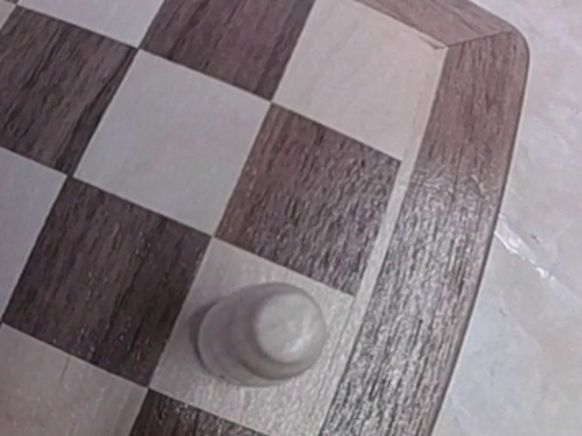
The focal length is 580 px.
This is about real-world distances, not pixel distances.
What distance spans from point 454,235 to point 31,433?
92 millimetres

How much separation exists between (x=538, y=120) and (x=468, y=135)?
51 mm

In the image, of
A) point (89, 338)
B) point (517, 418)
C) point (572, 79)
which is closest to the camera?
point (89, 338)

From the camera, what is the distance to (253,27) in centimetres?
12.1

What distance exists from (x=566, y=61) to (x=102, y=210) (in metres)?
0.151

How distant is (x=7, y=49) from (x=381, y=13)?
8.4 cm

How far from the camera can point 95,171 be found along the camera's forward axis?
0.106m

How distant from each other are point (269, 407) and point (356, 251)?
0.113ft

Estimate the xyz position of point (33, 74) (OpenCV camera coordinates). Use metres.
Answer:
(-0.052, -0.030, 0.108)

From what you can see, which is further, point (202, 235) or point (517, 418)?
point (517, 418)

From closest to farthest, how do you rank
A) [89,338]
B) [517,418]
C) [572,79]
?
[89,338]
[517,418]
[572,79]

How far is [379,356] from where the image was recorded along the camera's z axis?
0.361 ft

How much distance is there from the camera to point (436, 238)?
118mm

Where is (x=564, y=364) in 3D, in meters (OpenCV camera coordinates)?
(0.077, 0.039, 0.145)

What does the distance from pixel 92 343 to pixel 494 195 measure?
0.293 feet

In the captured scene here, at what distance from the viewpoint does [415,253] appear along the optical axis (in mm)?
117

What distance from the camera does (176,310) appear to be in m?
0.103

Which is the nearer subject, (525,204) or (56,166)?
(56,166)

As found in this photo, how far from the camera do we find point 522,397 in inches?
5.51

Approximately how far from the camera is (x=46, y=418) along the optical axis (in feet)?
0.305

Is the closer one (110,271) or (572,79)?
(110,271)

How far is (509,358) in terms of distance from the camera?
0.142 metres

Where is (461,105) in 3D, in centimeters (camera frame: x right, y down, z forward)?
(3.9, -2.6, 12.8)
